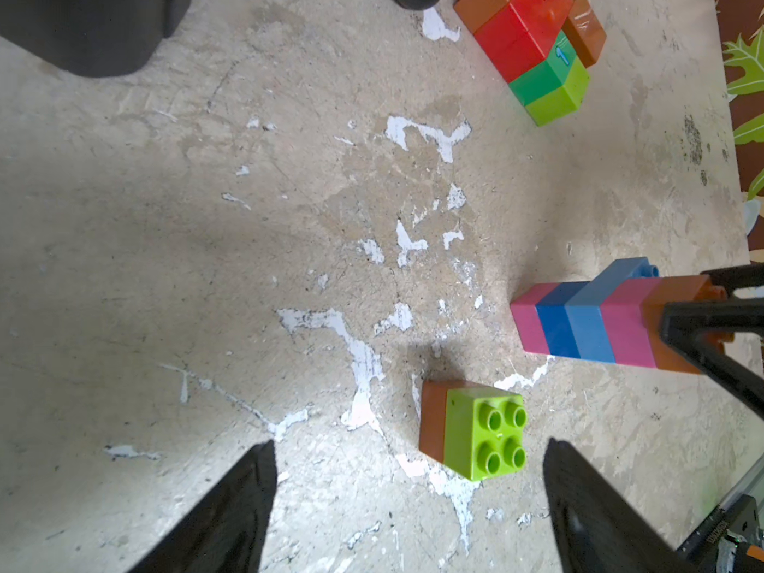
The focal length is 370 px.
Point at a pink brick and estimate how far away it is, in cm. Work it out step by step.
Position in the image: (523, 306)
Edges: (526, 351), (536, 285)
Apparent span = sqrt((536 - 526)^2 + (351 - 285)^2) = 67 px
Real span: about 4.0 cm
Distance = focal length * real span / apparent span = 370 * 4.0 / 67 = 22.1 cm
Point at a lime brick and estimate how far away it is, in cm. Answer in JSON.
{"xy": [486, 418], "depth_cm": 15.6}
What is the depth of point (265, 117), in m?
0.158
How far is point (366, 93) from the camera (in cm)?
18.7
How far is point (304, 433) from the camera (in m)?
0.155
